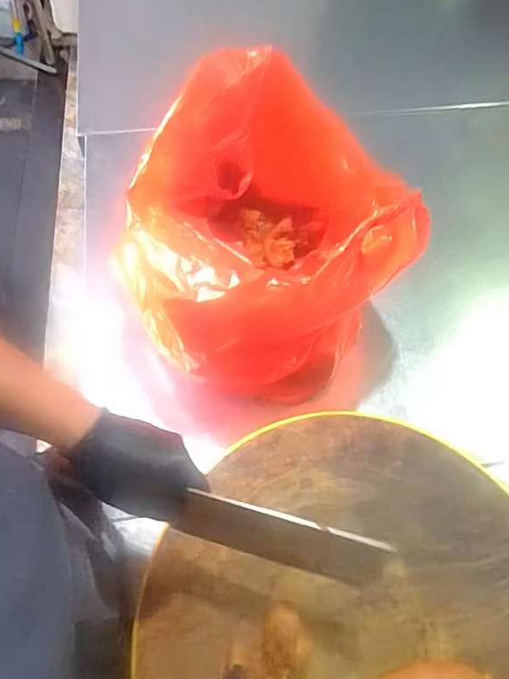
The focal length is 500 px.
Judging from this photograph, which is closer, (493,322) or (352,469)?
(352,469)

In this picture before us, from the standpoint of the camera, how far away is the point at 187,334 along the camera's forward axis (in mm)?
616

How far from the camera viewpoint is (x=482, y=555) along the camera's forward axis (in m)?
0.579

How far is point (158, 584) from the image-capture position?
0.539 metres

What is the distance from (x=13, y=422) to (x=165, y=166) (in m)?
0.404

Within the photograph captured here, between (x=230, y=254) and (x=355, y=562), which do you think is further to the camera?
(x=230, y=254)

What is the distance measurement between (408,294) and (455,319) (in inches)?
3.45

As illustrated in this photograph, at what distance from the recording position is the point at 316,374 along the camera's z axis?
2.365 ft

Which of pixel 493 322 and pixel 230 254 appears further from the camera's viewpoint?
pixel 493 322

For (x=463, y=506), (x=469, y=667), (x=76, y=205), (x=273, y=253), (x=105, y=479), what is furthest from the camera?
(x=76, y=205)

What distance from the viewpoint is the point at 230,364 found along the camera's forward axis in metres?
0.627

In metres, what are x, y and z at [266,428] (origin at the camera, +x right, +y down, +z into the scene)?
(0.014, 0.115, 0.645)

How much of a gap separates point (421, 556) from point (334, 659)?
0.482 feet

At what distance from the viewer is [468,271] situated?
91.0 centimetres

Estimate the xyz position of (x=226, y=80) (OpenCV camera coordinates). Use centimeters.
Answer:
(-3.8, -34.7, 65.9)

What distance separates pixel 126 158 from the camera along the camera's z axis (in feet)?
3.278

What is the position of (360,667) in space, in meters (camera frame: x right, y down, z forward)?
(0.107, 0.334, 0.513)

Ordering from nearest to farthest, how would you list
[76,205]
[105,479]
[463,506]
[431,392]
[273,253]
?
[105,479] < [463,506] < [431,392] < [273,253] < [76,205]

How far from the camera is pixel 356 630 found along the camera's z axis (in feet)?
1.747

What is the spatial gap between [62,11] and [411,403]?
227.7cm

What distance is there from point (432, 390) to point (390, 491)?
23.0 centimetres

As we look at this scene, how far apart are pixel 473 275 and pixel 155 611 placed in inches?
29.30

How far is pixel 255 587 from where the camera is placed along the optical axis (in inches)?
21.41
